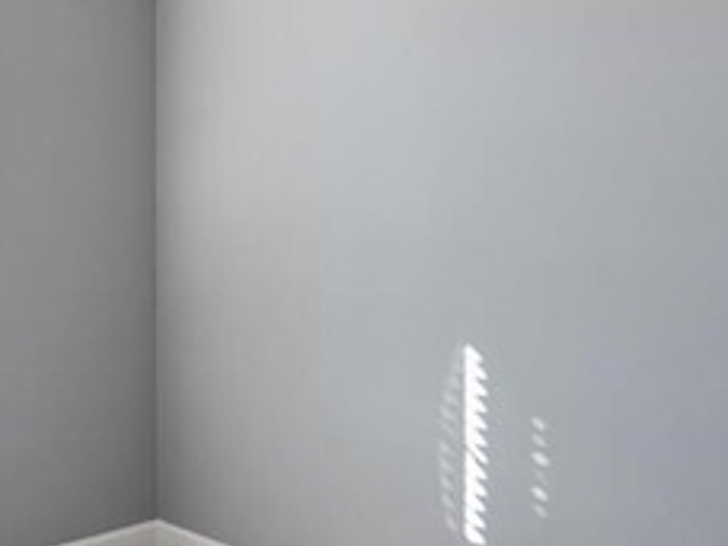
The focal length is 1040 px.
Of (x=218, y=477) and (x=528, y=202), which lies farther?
(x=218, y=477)

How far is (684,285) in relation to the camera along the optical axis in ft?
8.77

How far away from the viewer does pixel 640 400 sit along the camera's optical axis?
275 cm

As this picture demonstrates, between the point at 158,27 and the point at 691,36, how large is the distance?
6.26ft

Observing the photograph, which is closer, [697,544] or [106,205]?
[697,544]

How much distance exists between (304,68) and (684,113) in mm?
1193

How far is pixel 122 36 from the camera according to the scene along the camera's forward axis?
3.64 metres

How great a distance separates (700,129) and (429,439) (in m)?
1.12

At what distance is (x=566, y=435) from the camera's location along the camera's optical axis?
286 cm

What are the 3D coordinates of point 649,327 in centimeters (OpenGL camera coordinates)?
(65, -12, -273)

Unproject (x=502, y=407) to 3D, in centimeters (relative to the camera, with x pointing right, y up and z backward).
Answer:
(34, -35, -297)

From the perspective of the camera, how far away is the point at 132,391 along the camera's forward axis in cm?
377

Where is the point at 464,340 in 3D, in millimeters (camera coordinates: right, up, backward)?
(254, -180, -3040)

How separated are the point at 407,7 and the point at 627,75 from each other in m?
0.70

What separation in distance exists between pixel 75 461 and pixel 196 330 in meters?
0.63

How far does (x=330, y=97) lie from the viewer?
3.31 meters

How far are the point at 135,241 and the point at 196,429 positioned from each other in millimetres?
717

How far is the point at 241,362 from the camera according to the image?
141 inches

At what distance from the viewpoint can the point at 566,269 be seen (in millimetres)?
2850

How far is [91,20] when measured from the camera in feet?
11.5

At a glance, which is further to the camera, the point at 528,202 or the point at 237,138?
the point at 237,138
